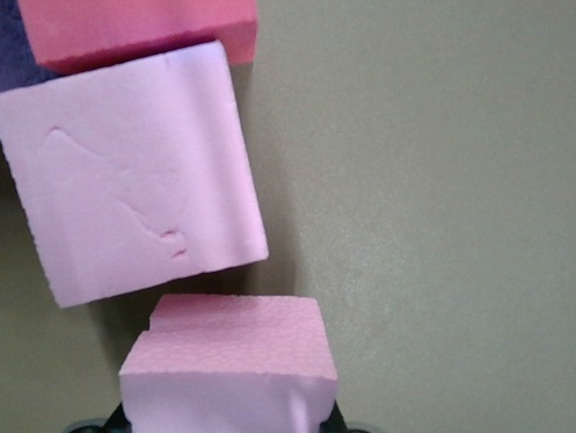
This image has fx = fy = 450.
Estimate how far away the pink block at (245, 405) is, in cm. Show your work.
Actual span ≈ 5.7 cm
Edge pixels: (123, 405), (333, 405)
Span in the image = 333 - 123 = 210 px
Distance from the camera = focal length × actual span / span in the image = 450 × 5.7 / 210 = 12.2 cm
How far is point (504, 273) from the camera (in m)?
0.195
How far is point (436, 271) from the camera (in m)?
0.193
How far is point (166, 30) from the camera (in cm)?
11.4
